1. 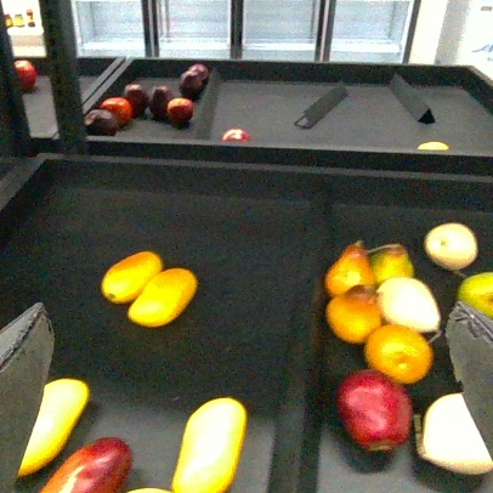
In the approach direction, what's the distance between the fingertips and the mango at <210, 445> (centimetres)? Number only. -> 22.8
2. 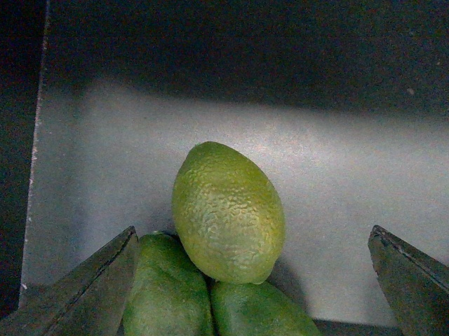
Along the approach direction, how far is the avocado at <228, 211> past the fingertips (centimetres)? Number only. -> 3.5
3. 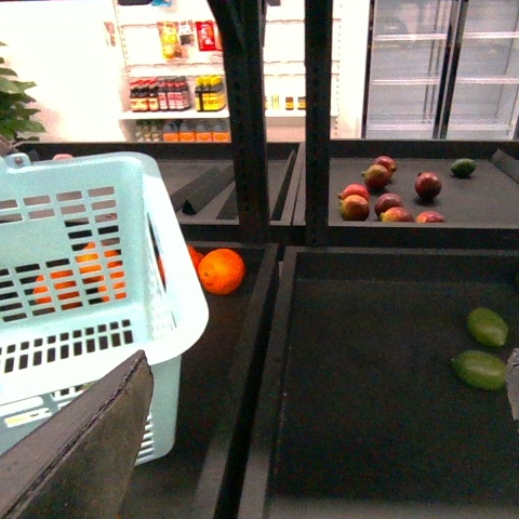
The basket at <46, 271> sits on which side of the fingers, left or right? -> left
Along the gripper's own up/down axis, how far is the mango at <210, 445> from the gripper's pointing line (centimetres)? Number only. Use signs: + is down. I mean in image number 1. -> +38.6
